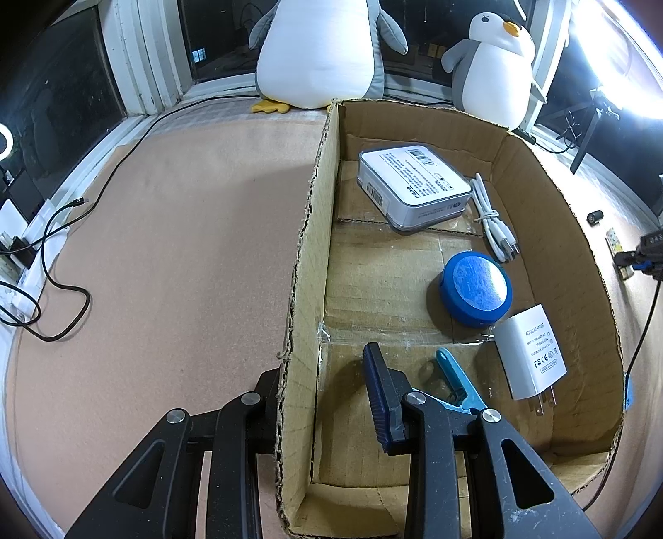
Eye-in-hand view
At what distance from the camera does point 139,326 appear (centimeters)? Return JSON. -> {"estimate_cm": 13.9}
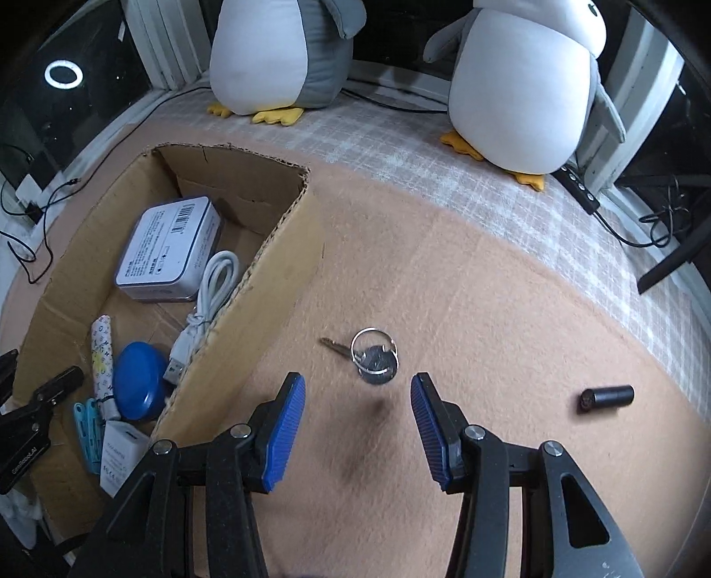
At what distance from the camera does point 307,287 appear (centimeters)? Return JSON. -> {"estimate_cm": 15.9}
